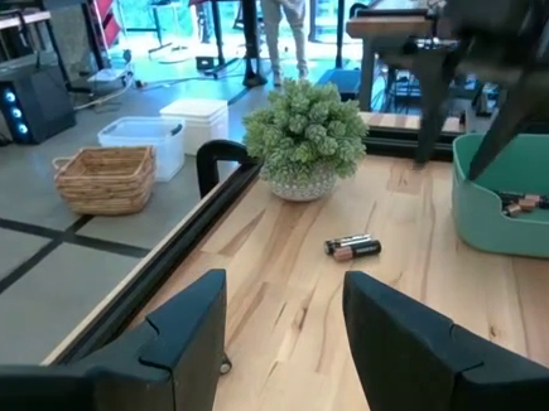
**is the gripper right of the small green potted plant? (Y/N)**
N

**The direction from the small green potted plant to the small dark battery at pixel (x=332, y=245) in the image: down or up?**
Down

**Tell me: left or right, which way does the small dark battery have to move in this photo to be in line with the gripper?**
Left

